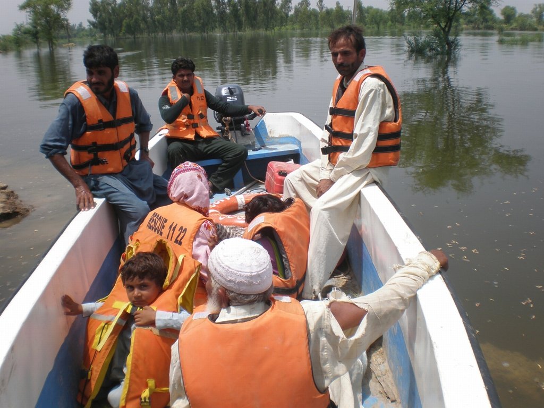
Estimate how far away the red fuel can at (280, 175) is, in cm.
387.9
